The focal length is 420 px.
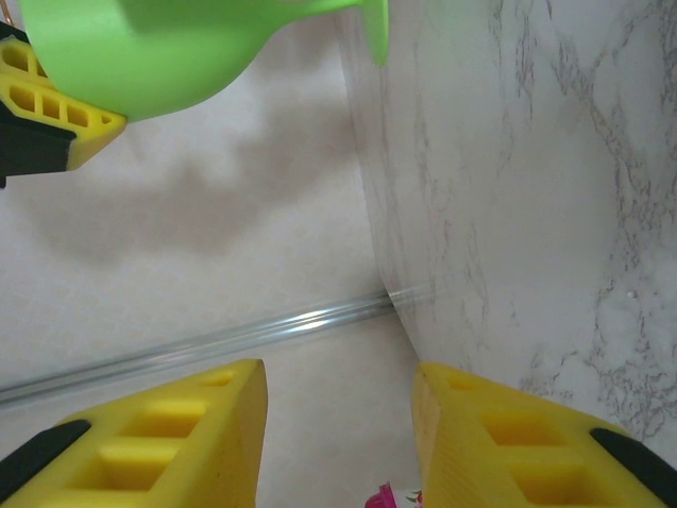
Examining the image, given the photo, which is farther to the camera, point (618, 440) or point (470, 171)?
point (470, 171)

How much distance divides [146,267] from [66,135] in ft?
1.844

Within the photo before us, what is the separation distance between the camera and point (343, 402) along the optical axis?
2.137 ft

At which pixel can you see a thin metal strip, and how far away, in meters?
(210, 341), 0.796 meters

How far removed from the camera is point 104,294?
0.725m

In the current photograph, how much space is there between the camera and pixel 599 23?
12.8cm

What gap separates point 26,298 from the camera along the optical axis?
27.63 inches

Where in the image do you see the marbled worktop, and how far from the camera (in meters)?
(529, 190), 0.192 meters

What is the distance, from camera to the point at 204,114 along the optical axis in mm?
610

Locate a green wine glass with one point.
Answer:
[179, 47]

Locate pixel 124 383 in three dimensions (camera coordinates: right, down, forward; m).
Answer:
(-0.403, 0.244, 0.778)

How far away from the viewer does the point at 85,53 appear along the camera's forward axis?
0.608 ft

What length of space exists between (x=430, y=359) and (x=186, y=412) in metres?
0.474

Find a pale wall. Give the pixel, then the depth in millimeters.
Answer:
(210, 254), 723 millimeters

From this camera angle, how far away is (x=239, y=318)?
0.801 m

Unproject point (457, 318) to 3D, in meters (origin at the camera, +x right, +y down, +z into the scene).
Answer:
(0.102, 0.055, 0.356)

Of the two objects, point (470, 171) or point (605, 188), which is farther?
point (470, 171)

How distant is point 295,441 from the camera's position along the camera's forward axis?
60.2 centimetres

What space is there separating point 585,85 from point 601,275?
7.0cm

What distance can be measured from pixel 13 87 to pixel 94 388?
760 mm
